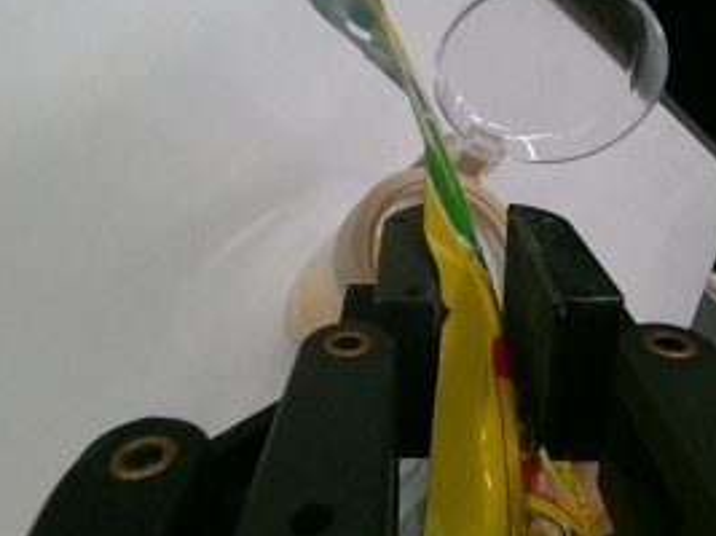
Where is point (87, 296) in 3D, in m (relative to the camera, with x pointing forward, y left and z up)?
(0.266, 0.117, -0.012)

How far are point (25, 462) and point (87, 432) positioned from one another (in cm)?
2.3

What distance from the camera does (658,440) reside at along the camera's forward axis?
0.059 meters

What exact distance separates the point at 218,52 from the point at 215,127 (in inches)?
1.86

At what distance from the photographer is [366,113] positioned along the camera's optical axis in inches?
13.60

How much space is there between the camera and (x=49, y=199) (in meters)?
0.272

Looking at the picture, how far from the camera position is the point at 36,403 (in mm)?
247

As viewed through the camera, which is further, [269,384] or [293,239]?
[293,239]

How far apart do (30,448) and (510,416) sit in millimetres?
222

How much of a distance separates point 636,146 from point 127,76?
13.62 inches

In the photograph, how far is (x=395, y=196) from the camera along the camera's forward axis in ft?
0.728

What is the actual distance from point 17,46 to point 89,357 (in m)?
0.155

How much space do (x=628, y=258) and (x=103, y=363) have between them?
1.051ft

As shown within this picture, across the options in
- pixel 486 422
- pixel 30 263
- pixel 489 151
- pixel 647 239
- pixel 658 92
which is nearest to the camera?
pixel 486 422

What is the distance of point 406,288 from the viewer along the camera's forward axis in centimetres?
8.3

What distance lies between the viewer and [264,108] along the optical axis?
0.323 metres

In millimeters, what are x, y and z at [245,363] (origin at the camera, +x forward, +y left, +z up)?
(280, 52, -44)

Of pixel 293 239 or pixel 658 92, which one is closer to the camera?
pixel 658 92

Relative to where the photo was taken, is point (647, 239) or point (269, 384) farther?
point (647, 239)

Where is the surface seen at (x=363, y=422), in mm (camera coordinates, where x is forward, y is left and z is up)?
(62, -1, -16)

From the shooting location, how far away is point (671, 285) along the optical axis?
0.389 metres

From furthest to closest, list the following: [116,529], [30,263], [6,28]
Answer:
[6,28] → [30,263] → [116,529]

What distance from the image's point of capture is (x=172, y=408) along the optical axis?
0.263m
